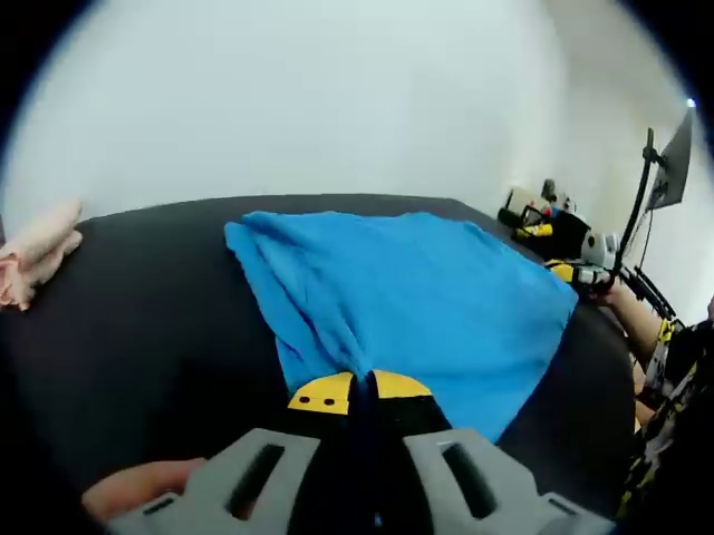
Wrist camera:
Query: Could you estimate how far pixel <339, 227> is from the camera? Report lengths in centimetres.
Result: 25.9 centimetres
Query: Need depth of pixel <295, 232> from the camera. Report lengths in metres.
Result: 0.218 metres
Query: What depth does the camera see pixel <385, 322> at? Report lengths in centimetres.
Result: 16.1 centimetres
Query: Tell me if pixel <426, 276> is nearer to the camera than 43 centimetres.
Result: Yes
